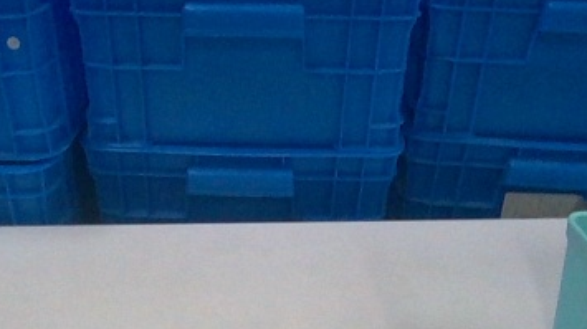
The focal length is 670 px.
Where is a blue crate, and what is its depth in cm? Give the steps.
Position in the image: (280, 60)
Edges: (81, 33), (409, 33)
Size in the image = 409 - 81 = 328 px
True size ≈ 28.4 cm
Depth = focal length * true size / size in the image = 670 * 28.4 / 328 = 58.0 cm
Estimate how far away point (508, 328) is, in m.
0.486
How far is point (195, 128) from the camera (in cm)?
62.5
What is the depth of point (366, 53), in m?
0.588
